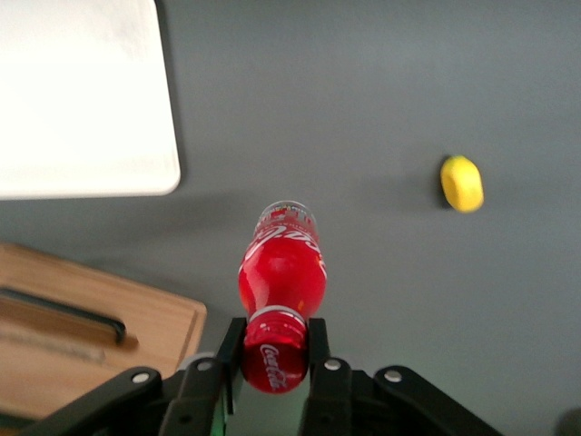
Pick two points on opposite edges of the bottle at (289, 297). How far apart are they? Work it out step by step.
Real size ≈ 4.3 cm
Edge pixels: (241, 297), (322, 297)
Size in pixels = 322 - 241 = 81 px
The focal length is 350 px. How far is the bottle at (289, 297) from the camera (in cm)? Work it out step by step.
Distance from the camera = focal length × real size / size in pixels = 350 × 4.3 / 81 = 18.6 cm
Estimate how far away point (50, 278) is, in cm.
50.0
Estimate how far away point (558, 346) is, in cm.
69.7
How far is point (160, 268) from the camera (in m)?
0.558
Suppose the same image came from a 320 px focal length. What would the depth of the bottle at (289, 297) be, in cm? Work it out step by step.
Distance from the camera = focal length × real size / size in pixels = 320 × 4.3 / 81 = 17.0 cm
